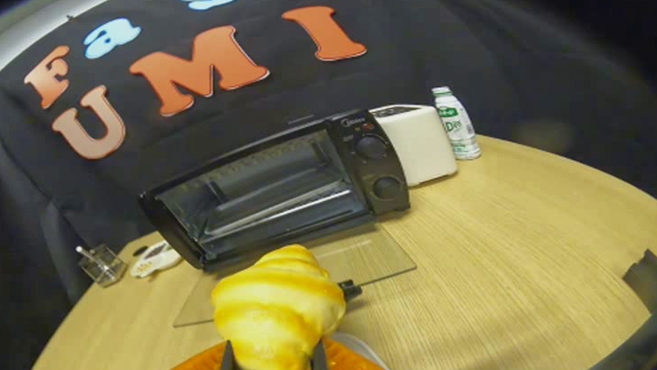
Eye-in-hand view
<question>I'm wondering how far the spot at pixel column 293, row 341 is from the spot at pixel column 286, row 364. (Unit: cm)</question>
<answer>1.3 centimeters</answer>
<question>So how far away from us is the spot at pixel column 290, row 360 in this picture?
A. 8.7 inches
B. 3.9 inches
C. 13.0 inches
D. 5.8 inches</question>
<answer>B.</answer>
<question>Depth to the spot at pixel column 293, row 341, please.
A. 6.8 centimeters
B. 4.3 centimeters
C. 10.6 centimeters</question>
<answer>C.</answer>
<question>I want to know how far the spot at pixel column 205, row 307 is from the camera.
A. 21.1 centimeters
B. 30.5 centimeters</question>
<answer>B.</answer>
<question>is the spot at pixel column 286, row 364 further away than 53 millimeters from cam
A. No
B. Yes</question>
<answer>B.</answer>
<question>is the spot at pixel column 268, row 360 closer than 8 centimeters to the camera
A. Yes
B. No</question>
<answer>B.</answer>
